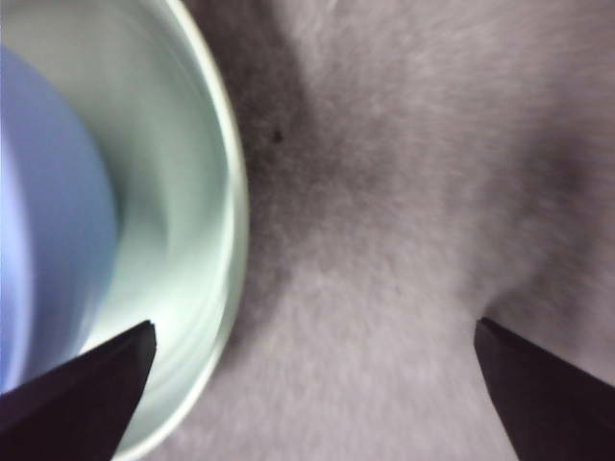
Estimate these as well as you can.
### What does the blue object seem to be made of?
It seems to be made of smooth plastic or glazed ceramic.

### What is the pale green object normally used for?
Holding or serving food

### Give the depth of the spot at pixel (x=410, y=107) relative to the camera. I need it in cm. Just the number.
12.9

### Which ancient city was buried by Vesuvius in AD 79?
Pompeii (also Herculaneum)

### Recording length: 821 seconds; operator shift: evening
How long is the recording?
821 seconds

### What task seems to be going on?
Handling or stacking dishes

